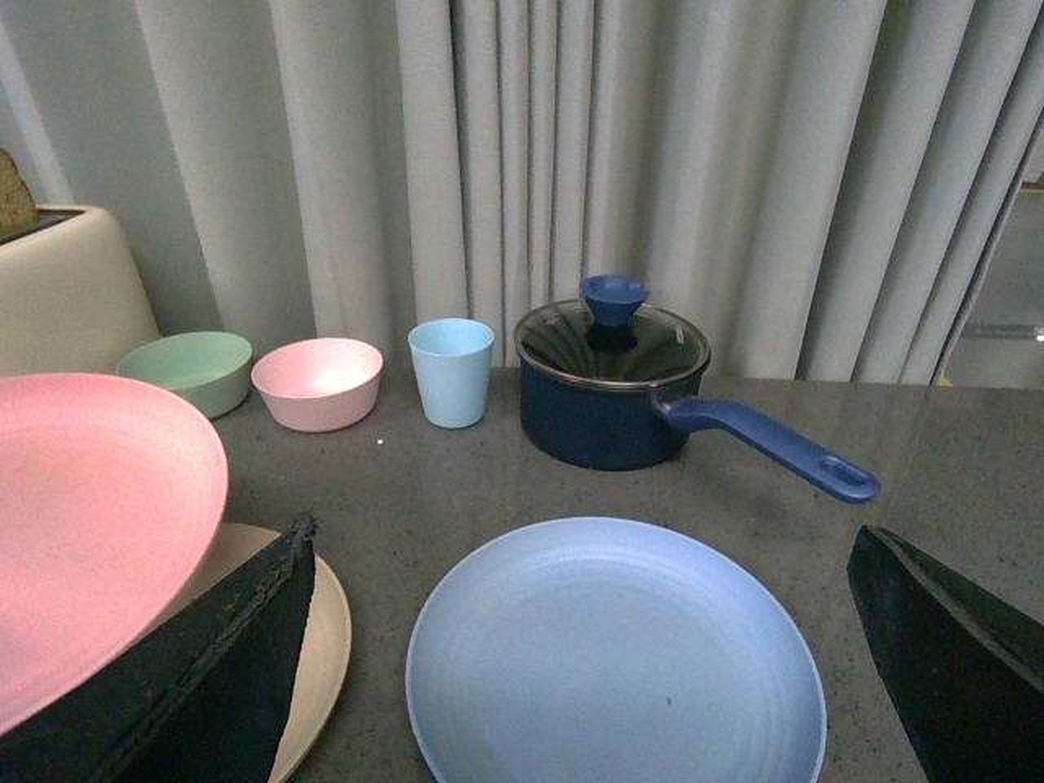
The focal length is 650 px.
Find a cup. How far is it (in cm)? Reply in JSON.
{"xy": [451, 338], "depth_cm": 63.5}
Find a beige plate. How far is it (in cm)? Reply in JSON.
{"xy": [320, 645], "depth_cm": 37.3}
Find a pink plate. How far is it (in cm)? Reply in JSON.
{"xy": [115, 468], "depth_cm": 36.9}
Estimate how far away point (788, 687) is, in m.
0.35
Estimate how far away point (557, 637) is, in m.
0.40
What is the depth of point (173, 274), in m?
0.71
